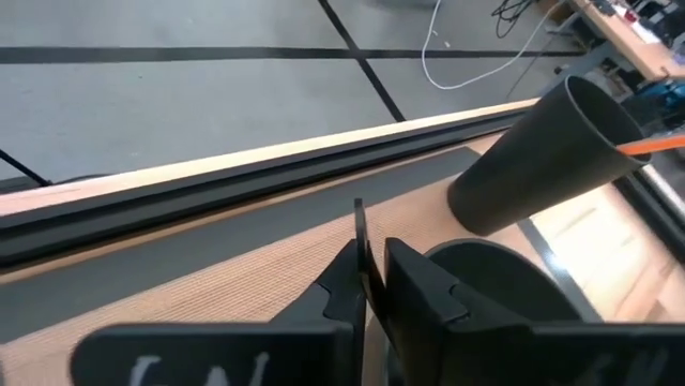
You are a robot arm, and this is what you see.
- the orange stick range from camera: 19.2 centimetres
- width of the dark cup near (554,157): 6.6 centimetres
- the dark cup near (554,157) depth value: 22.9 centimetres
